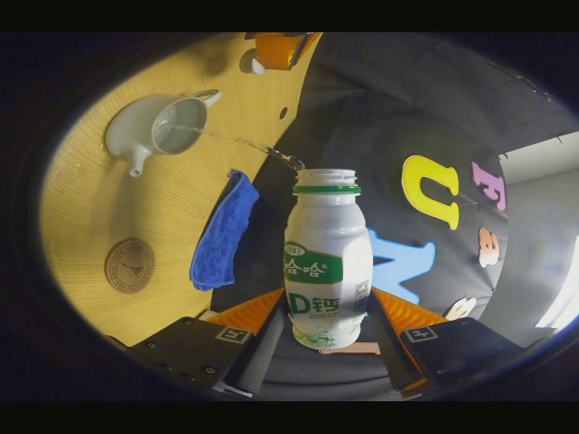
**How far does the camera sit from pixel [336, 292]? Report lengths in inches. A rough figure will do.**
4 inches

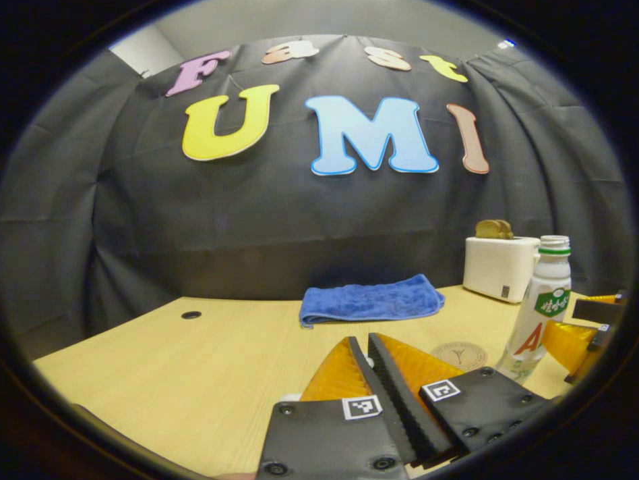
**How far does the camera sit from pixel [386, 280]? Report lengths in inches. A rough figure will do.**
24 inches

